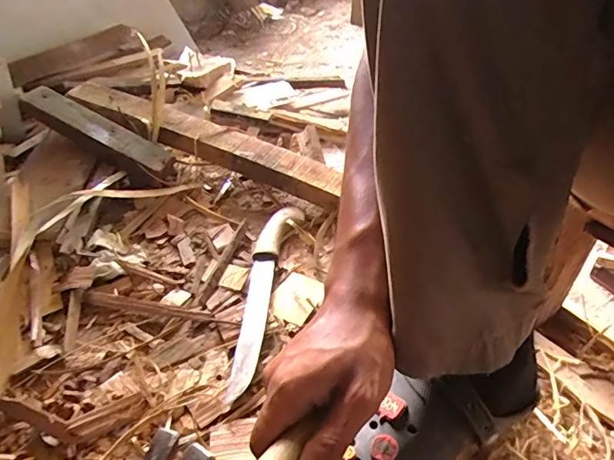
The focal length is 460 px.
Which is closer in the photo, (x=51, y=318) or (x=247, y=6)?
(x=51, y=318)

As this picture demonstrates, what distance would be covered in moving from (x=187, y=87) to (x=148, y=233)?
1.410 feet

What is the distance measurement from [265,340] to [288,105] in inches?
26.89

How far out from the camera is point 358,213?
0.34m

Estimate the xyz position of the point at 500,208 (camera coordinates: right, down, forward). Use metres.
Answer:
(0.104, -0.011, 0.247)

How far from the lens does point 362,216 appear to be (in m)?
0.34

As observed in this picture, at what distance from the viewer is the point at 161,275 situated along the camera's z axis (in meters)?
0.68

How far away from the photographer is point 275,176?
80.4 cm

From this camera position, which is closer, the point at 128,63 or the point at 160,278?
the point at 160,278

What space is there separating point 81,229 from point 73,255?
0.05 metres

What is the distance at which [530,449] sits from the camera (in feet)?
1.63

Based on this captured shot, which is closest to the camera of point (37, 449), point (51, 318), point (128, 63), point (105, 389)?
point (37, 449)

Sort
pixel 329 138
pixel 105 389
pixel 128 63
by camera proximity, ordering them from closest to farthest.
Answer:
pixel 105 389 < pixel 329 138 < pixel 128 63

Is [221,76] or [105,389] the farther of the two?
[221,76]

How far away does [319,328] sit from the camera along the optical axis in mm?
306

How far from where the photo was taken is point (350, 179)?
0.37 meters

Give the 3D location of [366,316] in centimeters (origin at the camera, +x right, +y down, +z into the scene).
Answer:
(4.0, 5.8, 30.9)

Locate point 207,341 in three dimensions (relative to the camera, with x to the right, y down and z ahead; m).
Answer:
(-0.130, 0.145, 0.600)

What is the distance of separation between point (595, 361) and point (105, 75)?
110.0 centimetres

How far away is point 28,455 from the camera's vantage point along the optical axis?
47.1cm

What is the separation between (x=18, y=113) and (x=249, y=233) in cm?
51.6

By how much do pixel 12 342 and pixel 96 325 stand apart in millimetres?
98

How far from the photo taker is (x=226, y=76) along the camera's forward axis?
1157mm
